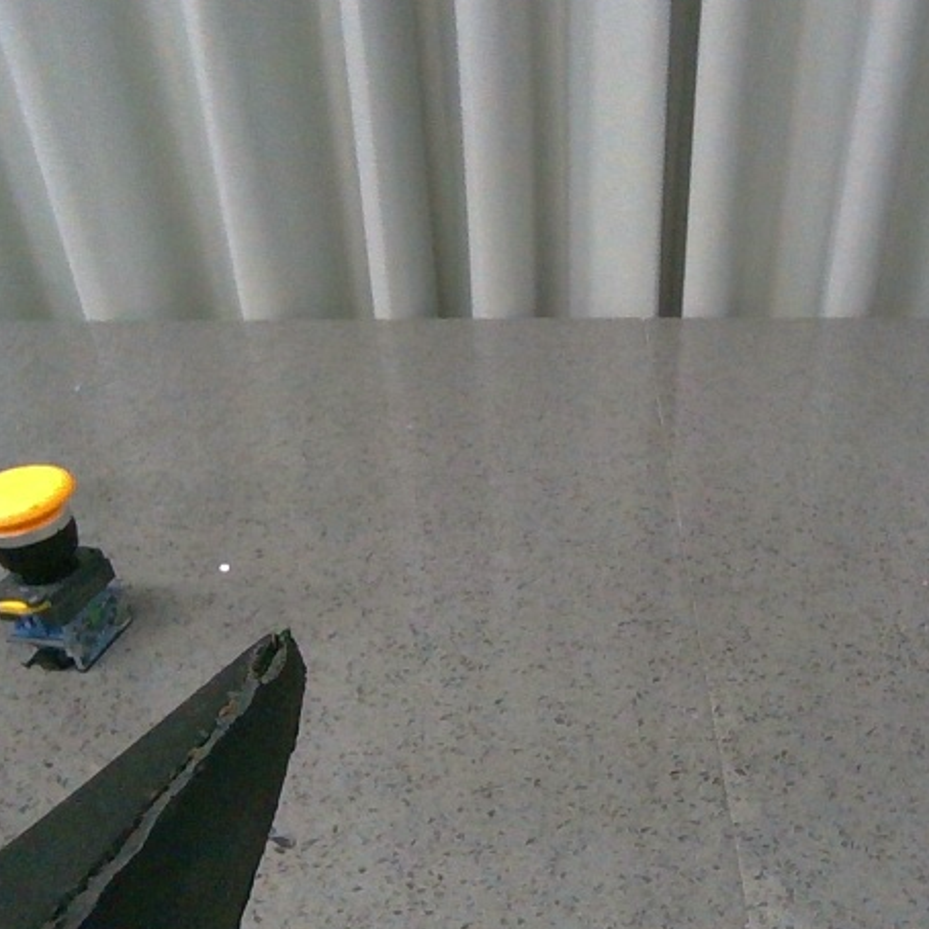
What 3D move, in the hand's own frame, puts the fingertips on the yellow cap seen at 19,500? Left: 20.3 cm, down: 9.1 cm, forward: 17.9 cm.
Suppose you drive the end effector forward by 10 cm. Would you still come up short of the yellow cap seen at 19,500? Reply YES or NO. YES.
